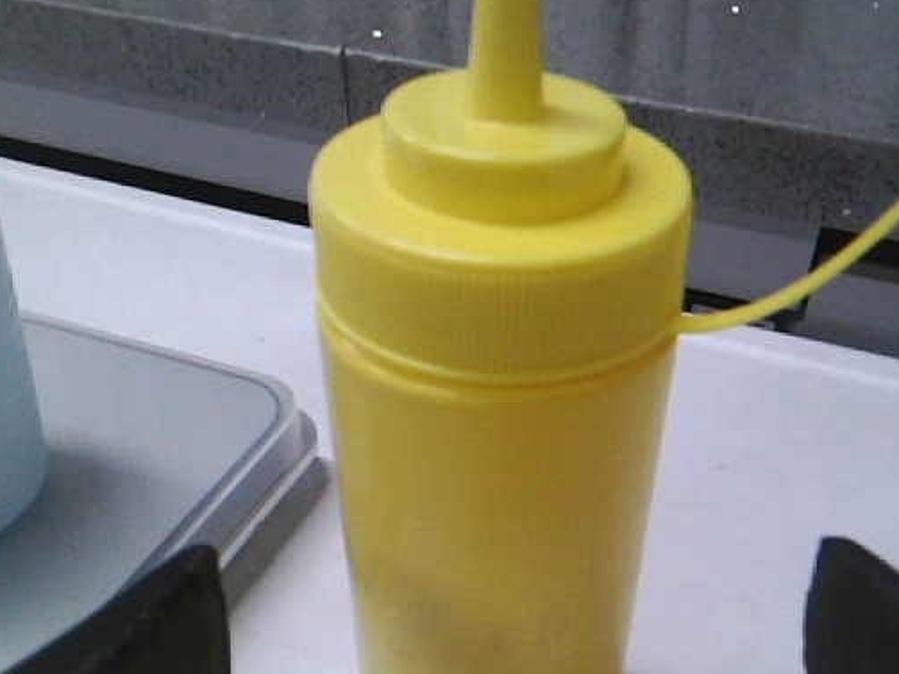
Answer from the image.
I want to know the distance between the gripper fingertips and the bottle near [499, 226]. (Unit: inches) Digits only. 2.1
